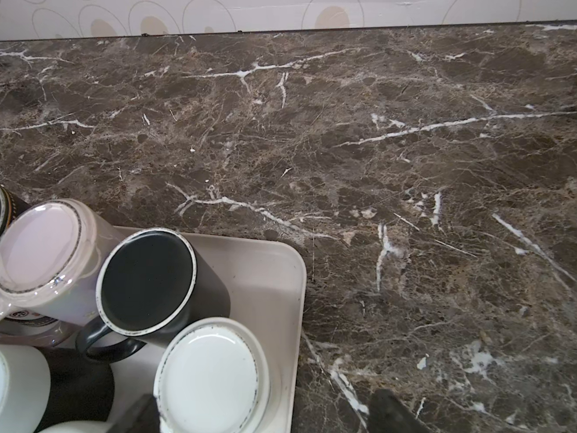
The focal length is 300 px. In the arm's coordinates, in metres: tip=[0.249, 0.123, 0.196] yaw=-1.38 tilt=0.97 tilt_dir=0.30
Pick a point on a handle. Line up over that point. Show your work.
Handle: pixel (112, 354)
Spot straight below the gripper: (297, 407)
Error right in the picture ≈ -0.151 m
Error up in the picture ≈ 0.038 m
Picture right, in the arm's axes = (cos(yaw), sin(yaw)) = (cos(-1.38), sin(-1.38)) = (0.190, -0.982)
Picture up, in the arm's axes = (-sin(yaw), cos(yaw)) = (0.982, 0.190)
Move = error right × picture right + error up × picture up = -0.151 × (0.190, -0.982) + 0.038 × (0.982, 0.190) = (0.009, 0.156) m
Target = tip + move = (0.249, 0.123) + (0.009, 0.156) = (0.258, 0.279) m
Distance to move = √(0.009² + 0.156²) = 0.156 m
Lined up before moving (within 0.02 m)? 0.156 ≥ 0.02, so no
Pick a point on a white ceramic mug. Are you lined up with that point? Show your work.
White ceramic mug: pixel (56, 244)
Spot straight below the gripper: (297, 407)
Error right in the picture ≈ -0.165 m
Error up in the picture ≈ 0.102 m
Picture right, in the arm's axes = (cos(yaw), sin(yaw)) = (cos(-1.38), sin(-1.38)) = (0.190, -0.982)
Picture up, in the arm's axes = (-sin(yaw), cos(yaw)) = (0.982, 0.190)
Move = error right × picture right + error up × picture up = -0.165 × (0.190, -0.982) + 0.102 × (0.982, 0.190) = (0.069, 0.181) m
Target = tip + move = (0.249, 0.123) + (0.069, 0.181) = (0.318, 0.304) m
Distance to move = √(0.069² + 0.181²) = 0.194 m
Lined up (within 0.02 m)? 0.194 ≥ 0.02, so no
